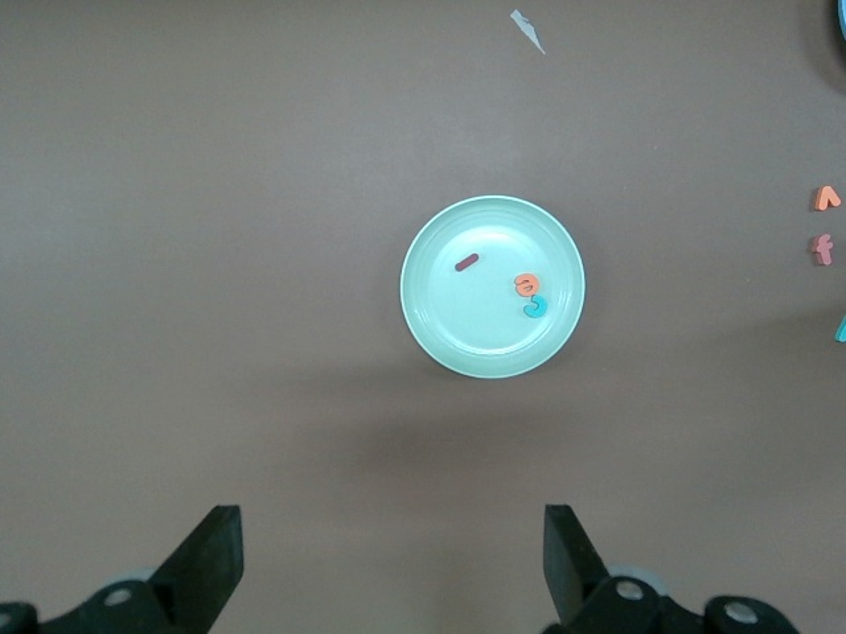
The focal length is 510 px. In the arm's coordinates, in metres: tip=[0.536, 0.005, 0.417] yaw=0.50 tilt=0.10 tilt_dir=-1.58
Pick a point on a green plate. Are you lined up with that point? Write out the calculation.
Green plate: at (456, 318)
Going straight down, the gripper lands at: (435, 313)
Offset right in the picture ≈ 0.023 m
Offset up in the picture ≈ -0.006 m
Picture right, in the arm's axes = (cos(yaw), sin(yaw)) = (cos(0.50), sin(0.50)) = (0.878, 0.479)
Picture up, in the arm's axes = (-sin(yaw), cos(yaw)) = (-0.479, 0.878)
Move = offset right · picture right + offset up · picture up = 0.023 · (0.878, 0.479) + (-0.006) · (-0.479, 0.878) = (0.023, 0.006) m
Goal = tip + move = (0.536, 0.005) + (0.023, 0.006) = (0.559, 0.011) m
Distance to move = √(0.023² + 0.006²) = 0.024 m
Lined up (within 0.02 m)? 0.024 ≥ 0.02, so no
